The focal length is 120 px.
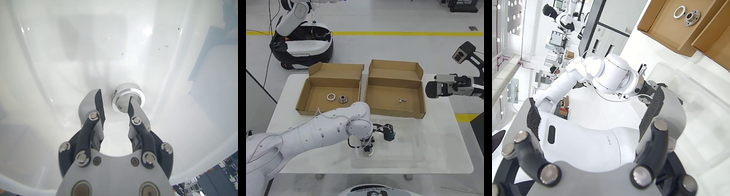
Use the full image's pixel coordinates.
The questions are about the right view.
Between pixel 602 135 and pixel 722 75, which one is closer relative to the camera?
pixel 722 75

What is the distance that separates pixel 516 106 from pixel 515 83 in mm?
1040

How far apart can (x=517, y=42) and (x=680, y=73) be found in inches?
223.92

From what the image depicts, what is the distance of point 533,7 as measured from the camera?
140.14 inches

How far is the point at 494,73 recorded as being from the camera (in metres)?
4.10

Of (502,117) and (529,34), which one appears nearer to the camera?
(529,34)

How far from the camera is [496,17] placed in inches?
131.20

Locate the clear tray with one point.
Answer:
(720, 115)

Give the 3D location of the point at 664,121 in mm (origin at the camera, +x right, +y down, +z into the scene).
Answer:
(33, 15, 83)

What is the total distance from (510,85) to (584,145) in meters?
5.88

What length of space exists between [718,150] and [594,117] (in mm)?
2710

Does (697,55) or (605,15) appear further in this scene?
(605,15)

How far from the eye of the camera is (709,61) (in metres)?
0.38

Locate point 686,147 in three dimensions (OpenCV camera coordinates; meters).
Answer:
(0.231, 0.154, 0.395)

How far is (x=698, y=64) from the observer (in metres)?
0.41

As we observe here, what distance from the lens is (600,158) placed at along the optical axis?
16.93 inches

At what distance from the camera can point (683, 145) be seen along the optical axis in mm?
404

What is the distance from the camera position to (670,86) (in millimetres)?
483
